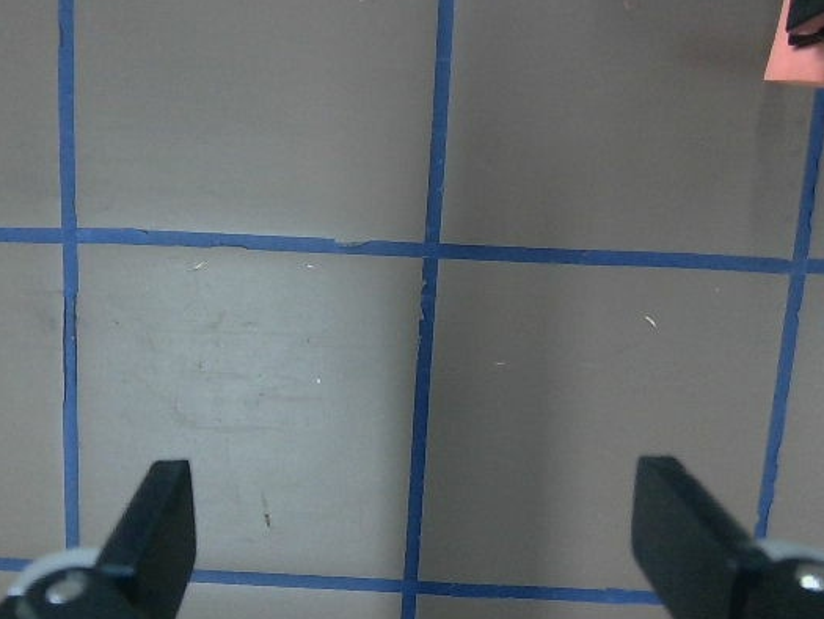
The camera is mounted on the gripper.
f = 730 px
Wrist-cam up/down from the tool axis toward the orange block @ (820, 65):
Up
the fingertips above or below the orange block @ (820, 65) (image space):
Below
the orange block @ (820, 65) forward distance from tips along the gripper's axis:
0.258m
